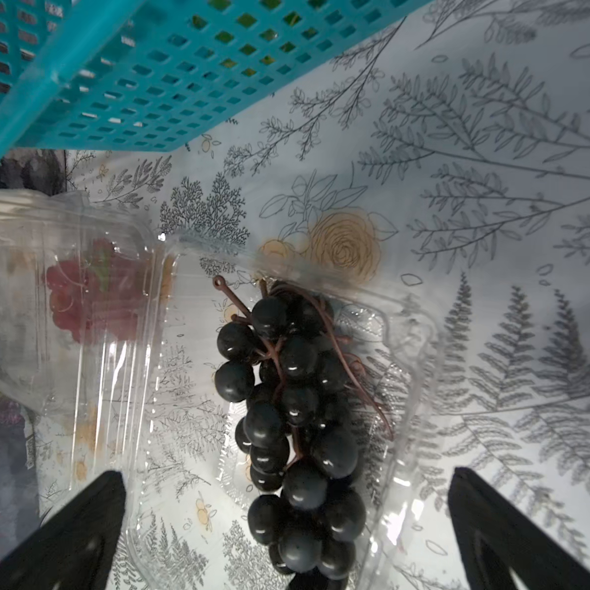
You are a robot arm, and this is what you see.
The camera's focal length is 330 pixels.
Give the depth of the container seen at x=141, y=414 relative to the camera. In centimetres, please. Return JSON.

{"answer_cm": 26.8}

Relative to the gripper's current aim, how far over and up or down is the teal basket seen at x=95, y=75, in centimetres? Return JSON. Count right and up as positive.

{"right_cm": -7.1, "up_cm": 10.2}

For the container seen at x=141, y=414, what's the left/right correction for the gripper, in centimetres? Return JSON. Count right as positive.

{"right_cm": -11.5}

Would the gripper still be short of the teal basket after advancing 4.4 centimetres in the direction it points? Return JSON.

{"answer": true}

